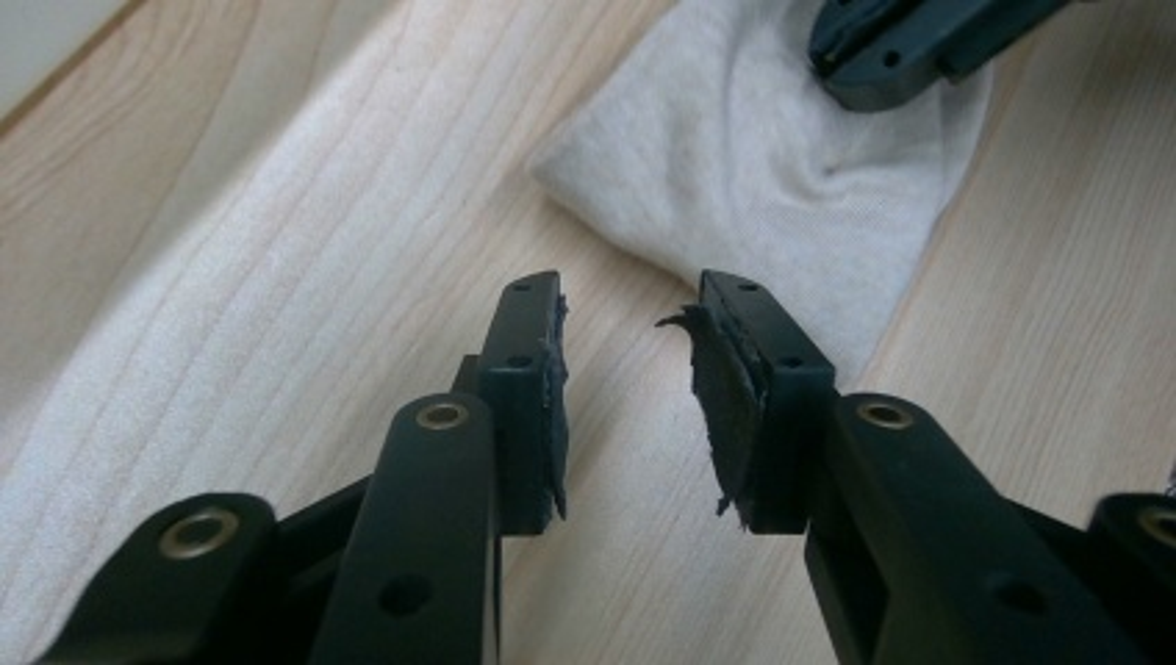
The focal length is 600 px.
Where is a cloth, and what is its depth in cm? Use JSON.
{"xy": [711, 162], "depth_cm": 12.6}
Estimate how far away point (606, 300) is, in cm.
14.0
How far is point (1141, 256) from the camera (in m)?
0.17
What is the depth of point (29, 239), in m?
0.12
